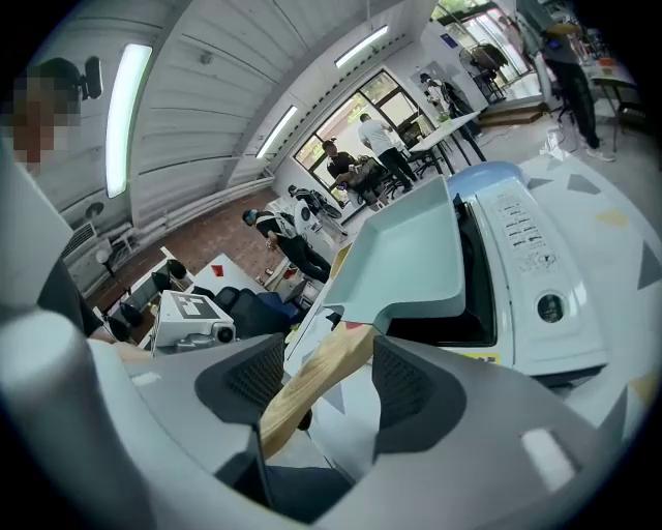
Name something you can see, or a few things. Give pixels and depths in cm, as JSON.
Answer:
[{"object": "handle", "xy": [317, 378], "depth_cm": 8.7}]

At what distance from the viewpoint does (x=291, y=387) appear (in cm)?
8.8

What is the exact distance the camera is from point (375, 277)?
20.6 cm

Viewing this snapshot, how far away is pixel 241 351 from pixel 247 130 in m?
3.33

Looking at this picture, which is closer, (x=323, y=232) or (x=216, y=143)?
(x=216, y=143)

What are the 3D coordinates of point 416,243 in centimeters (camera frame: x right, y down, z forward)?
(11.2, -2.4, 18.7)

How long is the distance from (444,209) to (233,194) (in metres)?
3.81

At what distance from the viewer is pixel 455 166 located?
6.203ft

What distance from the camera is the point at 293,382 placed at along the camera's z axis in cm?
9.1

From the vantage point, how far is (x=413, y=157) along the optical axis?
8.109 feet

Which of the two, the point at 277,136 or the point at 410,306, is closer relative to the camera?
the point at 410,306

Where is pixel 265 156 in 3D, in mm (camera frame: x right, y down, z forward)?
(-1633, -2697, 3423)

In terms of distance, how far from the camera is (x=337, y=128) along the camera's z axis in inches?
129.44

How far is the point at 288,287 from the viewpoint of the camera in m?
2.49

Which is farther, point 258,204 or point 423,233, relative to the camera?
point 258,204

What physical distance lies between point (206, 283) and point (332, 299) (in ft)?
6.23

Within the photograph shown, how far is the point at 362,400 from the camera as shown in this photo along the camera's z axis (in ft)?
0.62

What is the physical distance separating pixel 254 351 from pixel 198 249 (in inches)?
116.85
